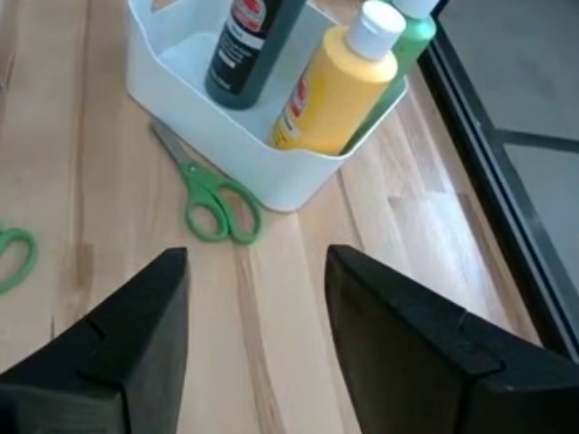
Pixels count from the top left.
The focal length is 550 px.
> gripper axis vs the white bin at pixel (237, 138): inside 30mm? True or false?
false
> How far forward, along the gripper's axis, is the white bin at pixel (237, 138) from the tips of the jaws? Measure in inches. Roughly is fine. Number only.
11
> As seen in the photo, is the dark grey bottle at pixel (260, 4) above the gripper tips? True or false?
true
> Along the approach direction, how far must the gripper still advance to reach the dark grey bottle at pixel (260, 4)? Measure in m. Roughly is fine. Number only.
0.30
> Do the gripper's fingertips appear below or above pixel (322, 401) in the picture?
above
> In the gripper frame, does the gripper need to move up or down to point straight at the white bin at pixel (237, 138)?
down
